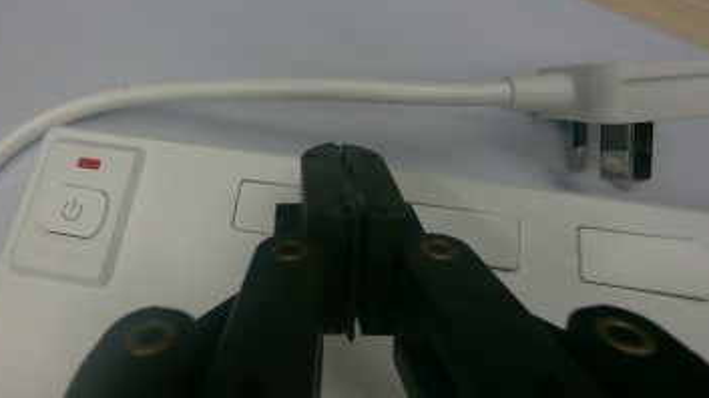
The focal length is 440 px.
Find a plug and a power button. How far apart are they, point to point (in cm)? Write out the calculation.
Plug: at (631, 95), depth: about 11.1 cm
Power button: at (73, 212), depth: about 11.9 cm
Gap in the image plane: about 15.0 cm
Depth gap = 11.9 - 11.1 = 0.8 cm
Straight-line distance = sqrt(gap in the image plane^2 + depth gap^2) = sqrt(15.0^2 + 0.8^2) = 15.0 cm
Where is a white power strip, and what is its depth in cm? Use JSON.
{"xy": [143, 222], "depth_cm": 11.9}
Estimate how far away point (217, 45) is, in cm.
16.8
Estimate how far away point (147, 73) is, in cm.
16.5
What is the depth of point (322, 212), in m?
0.077
